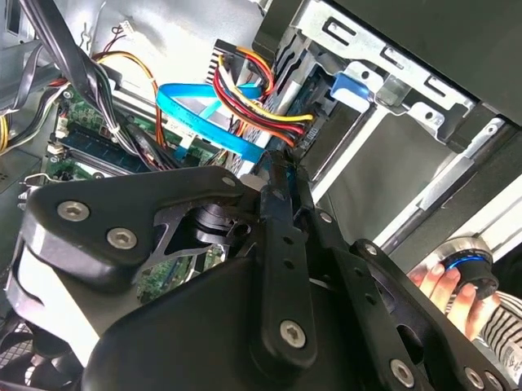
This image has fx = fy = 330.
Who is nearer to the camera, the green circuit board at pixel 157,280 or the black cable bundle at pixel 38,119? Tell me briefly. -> The black cable bundle.
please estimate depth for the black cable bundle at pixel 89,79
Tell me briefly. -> 0.202 m.
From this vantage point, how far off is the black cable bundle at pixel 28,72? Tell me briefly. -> The depth is 0.201 m.
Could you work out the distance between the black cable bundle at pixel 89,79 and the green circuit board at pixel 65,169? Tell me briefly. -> About 0.156 m apart.
